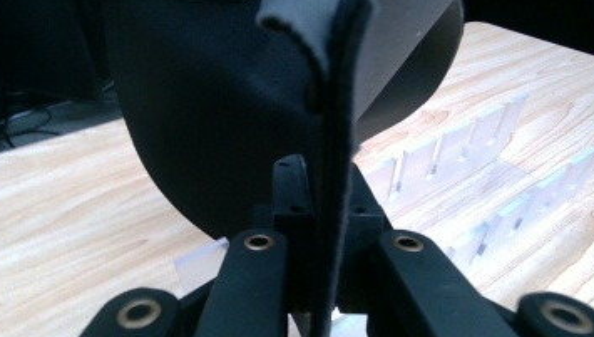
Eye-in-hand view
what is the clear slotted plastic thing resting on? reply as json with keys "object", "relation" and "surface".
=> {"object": "clear slotted plastic thing", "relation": "on", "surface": "light wood-grain table"}
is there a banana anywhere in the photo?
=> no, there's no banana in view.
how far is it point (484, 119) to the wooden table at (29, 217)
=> 13.9 in
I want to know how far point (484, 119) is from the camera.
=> 10.8 in
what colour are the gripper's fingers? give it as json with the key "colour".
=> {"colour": "black"}
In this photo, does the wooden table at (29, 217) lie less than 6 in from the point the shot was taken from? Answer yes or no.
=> no
